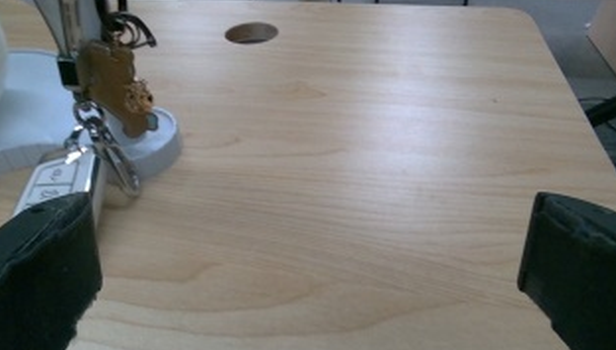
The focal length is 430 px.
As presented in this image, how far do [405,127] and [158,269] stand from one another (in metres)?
0.173

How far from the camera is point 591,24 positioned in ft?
6.226

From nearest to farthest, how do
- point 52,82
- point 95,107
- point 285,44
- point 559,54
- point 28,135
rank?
point 95,107, point 28,135, point 52,82, point 285,44, point 559,54

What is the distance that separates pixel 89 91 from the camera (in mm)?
201

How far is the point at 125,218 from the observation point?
21.8 centimetres

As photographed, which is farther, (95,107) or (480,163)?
(480,163)

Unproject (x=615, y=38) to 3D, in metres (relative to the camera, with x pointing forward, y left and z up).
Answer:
(1.718, -1.154, 0.515)

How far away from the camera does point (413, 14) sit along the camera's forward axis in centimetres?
42.3

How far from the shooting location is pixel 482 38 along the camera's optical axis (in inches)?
14.94

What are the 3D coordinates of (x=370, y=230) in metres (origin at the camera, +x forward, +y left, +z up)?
(0.214, -0.030, -0.027)

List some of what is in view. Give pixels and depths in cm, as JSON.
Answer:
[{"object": "fob", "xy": [60, 182], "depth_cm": 19.7}]

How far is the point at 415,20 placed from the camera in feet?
1.352

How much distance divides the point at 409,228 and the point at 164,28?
31.9 cm

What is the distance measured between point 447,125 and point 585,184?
3.20 inches

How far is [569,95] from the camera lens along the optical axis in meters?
0.308

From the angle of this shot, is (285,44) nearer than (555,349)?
No

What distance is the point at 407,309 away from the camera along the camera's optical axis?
0.181 metres

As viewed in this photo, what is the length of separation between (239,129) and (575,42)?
6.790ft
